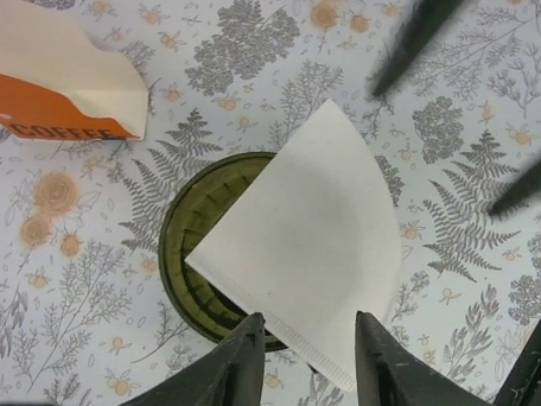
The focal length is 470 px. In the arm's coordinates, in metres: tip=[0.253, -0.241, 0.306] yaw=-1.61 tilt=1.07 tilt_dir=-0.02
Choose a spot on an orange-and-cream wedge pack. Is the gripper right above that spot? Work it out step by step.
Orange-and-cream wedge pack: pixel (20, 58)
Going straight down, the gripper lands at: (314, 338)
Offset right in the picture ≈ -0.243 m
Offset up in the picture ≈ 0.231 m
Picture right, in the arm's axes = (cos(yaw), sin(yaw)) = (cos(-1.61), sin(-1.61)) = (-0.039, -0.999)
Picture up, in the arm's axes = (-sin(yaw), cos(yaw)) = (0.999, -0.039)
Move = offset right · picture right + offset up · picture up = -0.243 · (-0.039, -0.999) + 0.231 · (0.999, -0.039) = (0.240, 0.234) m
Goal = tip + move = (0.253, -0.241) + (0.240, 0.234) = (0.493, -0.007) m
Length of the move = √(0.240² + 0.234²) = 0.335 m
Lined up (within 0.02 m)? 0.335 ≥ 0.02, so no
